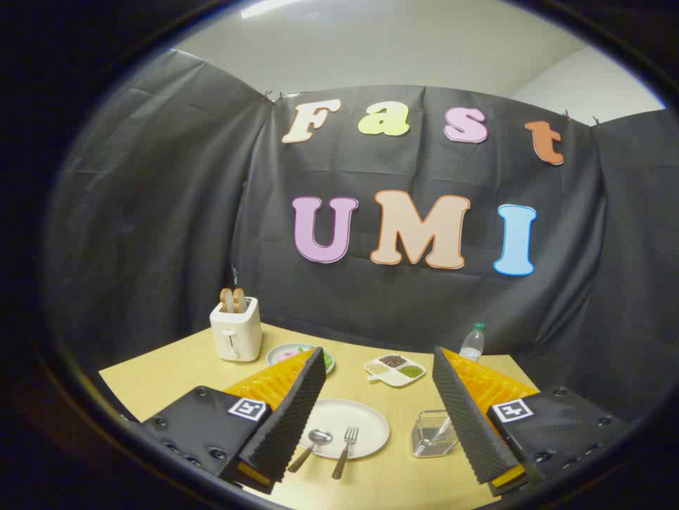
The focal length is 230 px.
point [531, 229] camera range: 656 mm
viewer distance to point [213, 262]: 964 mm
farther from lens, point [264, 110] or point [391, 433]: point [264, 110]
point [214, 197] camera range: 924 mm
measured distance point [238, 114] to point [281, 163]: 439 mm
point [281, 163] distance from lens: 990 mm
